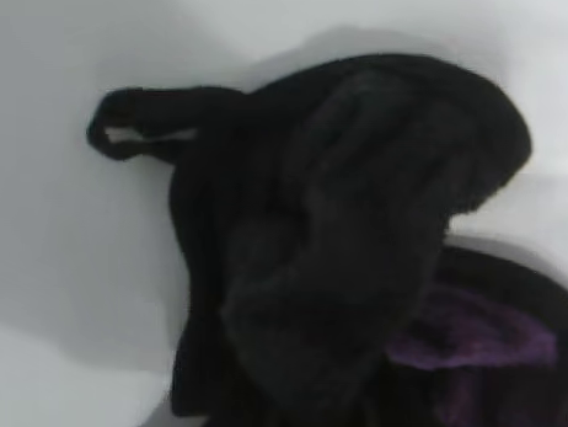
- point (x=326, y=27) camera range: 130 mm.
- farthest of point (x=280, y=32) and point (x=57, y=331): Point (x=57, y=331).
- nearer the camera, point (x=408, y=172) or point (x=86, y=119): Point (x=408, y=172).
